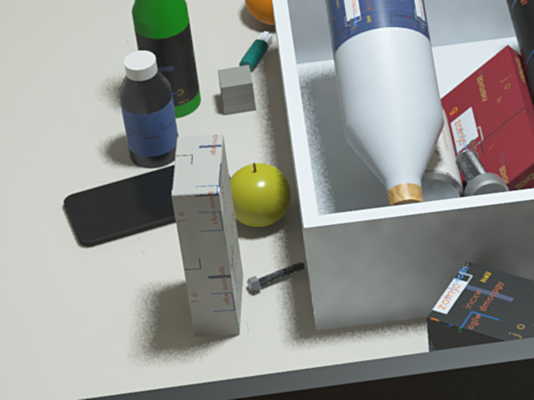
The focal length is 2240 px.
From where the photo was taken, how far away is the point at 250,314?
6.503ft

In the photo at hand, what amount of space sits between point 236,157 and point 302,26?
16.3cm

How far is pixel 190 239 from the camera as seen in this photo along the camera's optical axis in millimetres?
1893

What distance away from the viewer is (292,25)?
2.221m

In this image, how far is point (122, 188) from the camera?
6.959 feet

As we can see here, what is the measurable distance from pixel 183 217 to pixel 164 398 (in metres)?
0.349

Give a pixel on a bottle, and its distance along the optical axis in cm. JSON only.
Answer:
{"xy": [148, 112], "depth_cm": 210.9}

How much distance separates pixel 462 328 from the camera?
1.851 m

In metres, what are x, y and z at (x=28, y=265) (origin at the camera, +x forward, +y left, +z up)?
(2.063, 0.219, -0.060)

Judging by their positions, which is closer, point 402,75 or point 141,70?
point 402,75

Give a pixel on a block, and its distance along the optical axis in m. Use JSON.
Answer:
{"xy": [237, 90], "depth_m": 2.187}

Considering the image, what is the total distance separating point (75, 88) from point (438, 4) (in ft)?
1.230

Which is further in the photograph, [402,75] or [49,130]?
[49,130]

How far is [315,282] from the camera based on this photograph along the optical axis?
6.305 feet

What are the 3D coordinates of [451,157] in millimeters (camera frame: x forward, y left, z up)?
(2005, -165, 38)

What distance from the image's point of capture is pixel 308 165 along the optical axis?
1943mm

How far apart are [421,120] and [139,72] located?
30.4cm

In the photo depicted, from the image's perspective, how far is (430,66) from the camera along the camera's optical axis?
77.25 inches

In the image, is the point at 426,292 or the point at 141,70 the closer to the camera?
the point at 426,292
